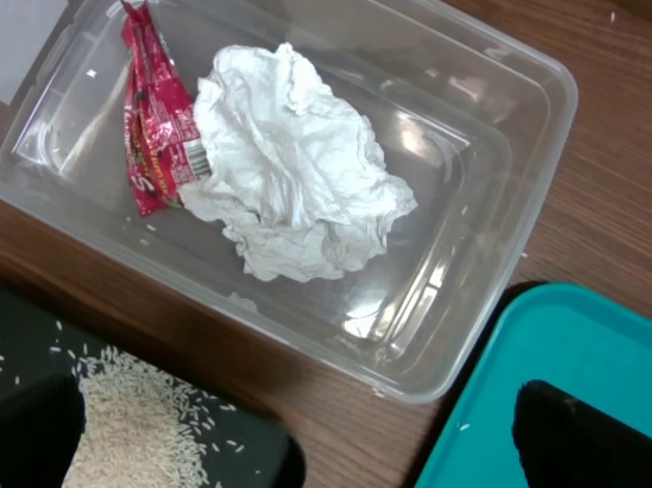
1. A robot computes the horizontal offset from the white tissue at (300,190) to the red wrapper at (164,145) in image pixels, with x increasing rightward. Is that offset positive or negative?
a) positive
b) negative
b
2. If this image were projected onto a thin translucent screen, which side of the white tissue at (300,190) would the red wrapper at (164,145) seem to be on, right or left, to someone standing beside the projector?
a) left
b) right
a
